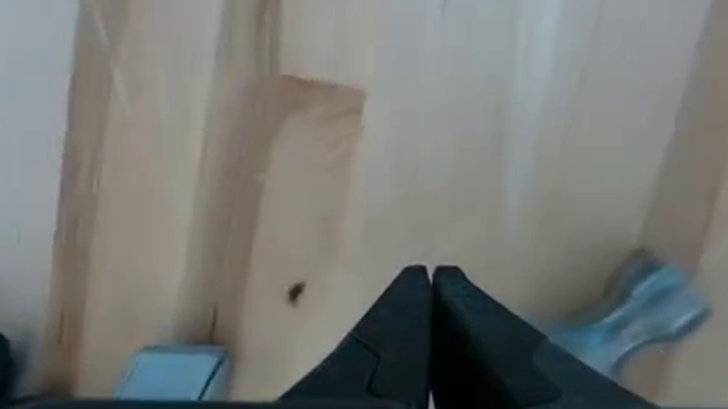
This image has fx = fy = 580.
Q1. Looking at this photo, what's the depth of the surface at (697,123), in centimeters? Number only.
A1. 13.3

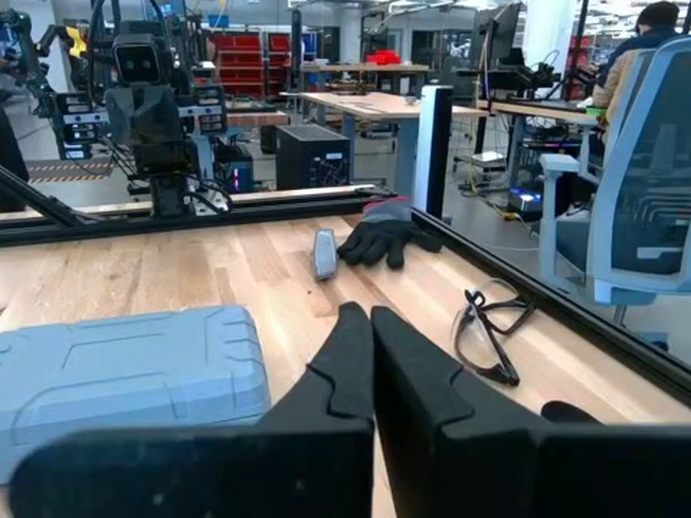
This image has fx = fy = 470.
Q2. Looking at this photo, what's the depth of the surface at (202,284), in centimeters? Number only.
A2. 53.6

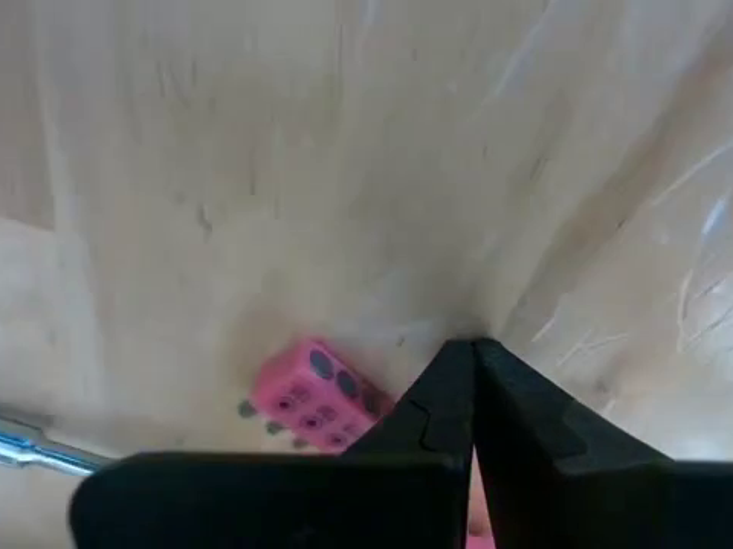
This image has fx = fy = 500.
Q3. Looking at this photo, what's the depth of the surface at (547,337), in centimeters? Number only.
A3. 10.7

